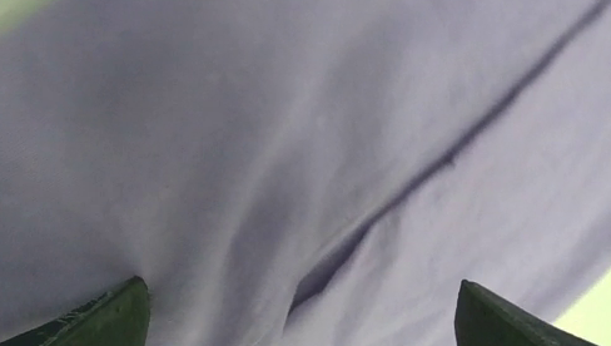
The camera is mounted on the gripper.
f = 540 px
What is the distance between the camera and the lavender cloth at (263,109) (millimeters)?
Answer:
153
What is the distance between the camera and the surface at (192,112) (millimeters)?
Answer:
143
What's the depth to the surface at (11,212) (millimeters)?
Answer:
127
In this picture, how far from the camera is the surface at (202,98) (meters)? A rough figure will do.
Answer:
0.14
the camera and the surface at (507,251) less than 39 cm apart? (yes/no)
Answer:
Yes
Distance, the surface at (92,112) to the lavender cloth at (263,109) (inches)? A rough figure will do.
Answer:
2
